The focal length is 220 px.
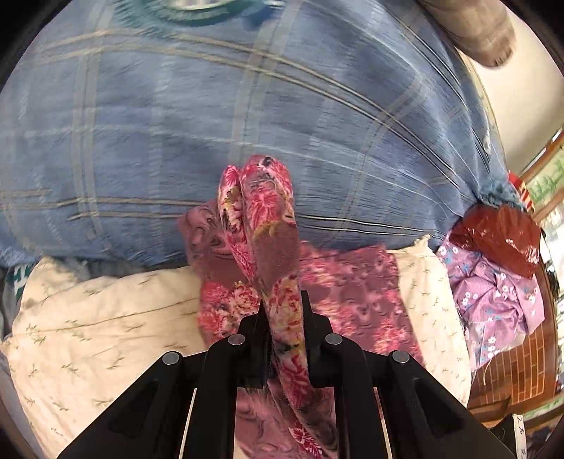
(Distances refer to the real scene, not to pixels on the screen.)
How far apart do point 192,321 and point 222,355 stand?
20.4 centimetres

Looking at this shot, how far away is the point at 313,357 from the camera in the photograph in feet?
0.22

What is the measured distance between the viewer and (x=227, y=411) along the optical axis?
0.140 feet

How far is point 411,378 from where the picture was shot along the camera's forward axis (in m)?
0.05

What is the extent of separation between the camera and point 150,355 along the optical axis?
19.5 cm

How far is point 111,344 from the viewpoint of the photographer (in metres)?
0.18

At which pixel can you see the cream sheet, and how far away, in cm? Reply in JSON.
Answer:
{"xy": [106, 318], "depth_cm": 18.5}

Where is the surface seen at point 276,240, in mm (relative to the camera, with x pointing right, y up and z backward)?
(-2, -1, -78)

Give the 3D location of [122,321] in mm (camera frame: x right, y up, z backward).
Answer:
(-190, -101, -195)

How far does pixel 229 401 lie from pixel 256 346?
0.03 metres

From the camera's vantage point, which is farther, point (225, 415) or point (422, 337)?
point (422, 337)

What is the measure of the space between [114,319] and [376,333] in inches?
15.22

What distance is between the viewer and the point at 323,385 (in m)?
0.06

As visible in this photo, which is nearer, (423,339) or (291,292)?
(291,292)

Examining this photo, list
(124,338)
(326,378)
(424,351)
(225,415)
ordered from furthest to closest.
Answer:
(424,351) → (124,338) → (326,378) → (225,415)

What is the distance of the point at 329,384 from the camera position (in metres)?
0.06

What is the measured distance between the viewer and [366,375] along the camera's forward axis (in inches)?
2.09

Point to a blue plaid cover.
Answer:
(247,106)

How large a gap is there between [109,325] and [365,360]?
0.896ft
